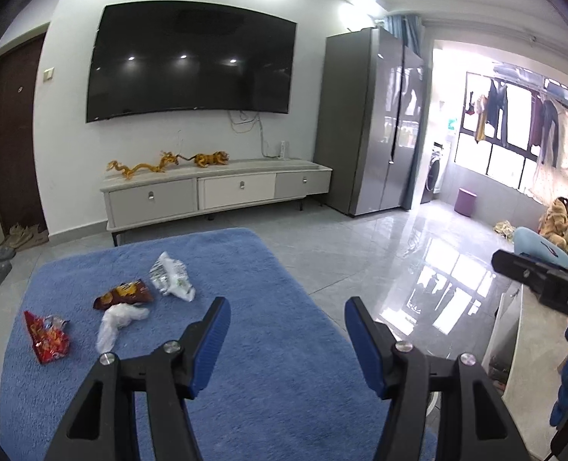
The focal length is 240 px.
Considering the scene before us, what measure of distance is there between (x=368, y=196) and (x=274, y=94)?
121.7cm

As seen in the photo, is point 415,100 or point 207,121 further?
point 415,100

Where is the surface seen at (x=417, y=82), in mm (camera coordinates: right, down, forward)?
(1359, -1548, 1772)

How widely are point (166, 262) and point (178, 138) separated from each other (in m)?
1.443

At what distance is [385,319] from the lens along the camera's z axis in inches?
37.86

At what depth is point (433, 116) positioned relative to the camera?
208.4 centimetres

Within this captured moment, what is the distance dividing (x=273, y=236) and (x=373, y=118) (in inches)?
48.72

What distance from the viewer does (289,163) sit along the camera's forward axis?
1930mm

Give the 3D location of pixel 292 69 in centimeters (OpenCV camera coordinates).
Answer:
(6.6, -137.5, 164.9)

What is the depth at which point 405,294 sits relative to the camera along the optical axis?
113.5cm

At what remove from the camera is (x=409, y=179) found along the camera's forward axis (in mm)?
2352

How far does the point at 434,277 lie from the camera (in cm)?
129.9

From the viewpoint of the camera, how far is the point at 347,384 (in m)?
0.239

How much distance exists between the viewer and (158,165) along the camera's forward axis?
144.1cm

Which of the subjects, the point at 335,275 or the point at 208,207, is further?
the point at 208,207

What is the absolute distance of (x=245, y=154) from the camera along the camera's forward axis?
6.106 feet

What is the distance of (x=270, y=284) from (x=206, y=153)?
153.3 centimetres

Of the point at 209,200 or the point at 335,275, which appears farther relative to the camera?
the point at 209,200

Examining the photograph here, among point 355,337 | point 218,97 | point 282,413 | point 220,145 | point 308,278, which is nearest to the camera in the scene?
point 355,337

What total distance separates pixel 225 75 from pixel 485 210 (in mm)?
3873

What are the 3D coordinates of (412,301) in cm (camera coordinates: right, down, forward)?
(68.5, 37.8, 107.8)

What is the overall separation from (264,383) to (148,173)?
153.0 cm

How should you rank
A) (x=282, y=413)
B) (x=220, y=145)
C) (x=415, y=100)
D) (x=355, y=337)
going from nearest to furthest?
(x=355, y=337) < (x=282, y=413) < (x=220, y=145) < (x=415, y=100)
